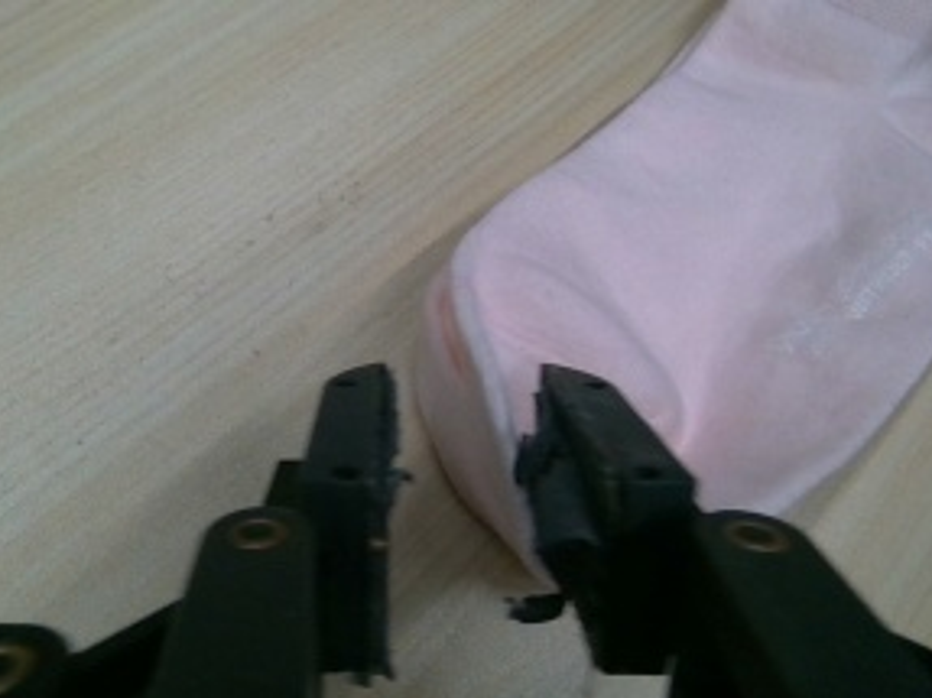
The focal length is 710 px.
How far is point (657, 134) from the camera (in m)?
0.155
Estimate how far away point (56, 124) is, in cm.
13.9
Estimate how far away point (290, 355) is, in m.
0.133
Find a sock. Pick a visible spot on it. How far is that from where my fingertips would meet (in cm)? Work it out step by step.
Where the fingertips would meet: pixel (463, 436), depth: about 11.4 cm
Sock: pixel (755, 293), depth: about 13.9 cm
Ahead = object depth - fingertip depth = 13.9 - 11.4 = 2.5 cm
Right of the fingertips: about 6.0 cm
Down from the fingertips: about -2.6 cm
Straight-line distance = sqrt(ahead^2 + right^2 + down^2) = sqrt(2.5^2 + 6.0^2 + (-2.6)^2) = 7.0 cm
